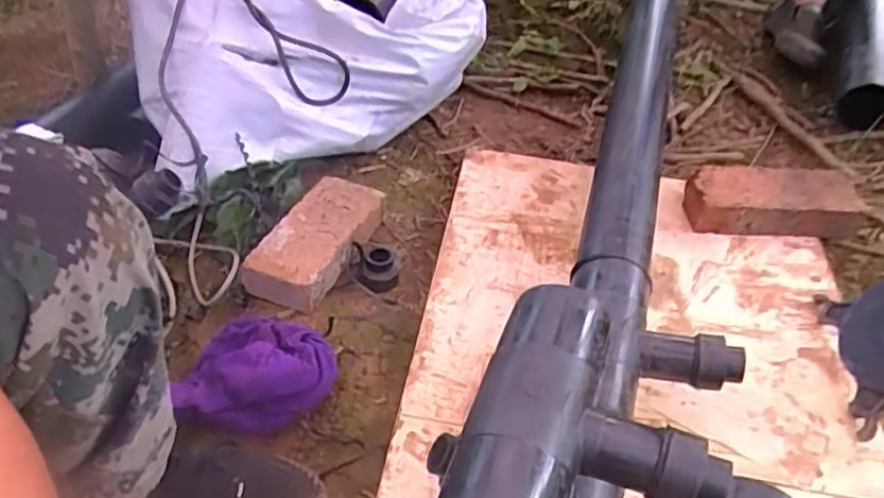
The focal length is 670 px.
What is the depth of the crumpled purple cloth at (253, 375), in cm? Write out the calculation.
Edges: (172, 383), (335, 381)
True size ~ 19.9 cm
Apparent size = sqrt((335 - 172)**2 + (383 - 381)**2) = 163 px
Depth = focal length * true size / apparent size = 670 * 19.9 / 163 = 81.8 cm
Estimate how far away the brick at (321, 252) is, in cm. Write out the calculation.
Edges: (361, 185), (265, 301)
True size ~ 21.6 cm
Apparent size = sqrt((361 - 265)**2 + (301 - 185)**2) = 151 px
Depth = focal length * true size / apparent size = 670 * 21.6 / 151 = 95.8 cm
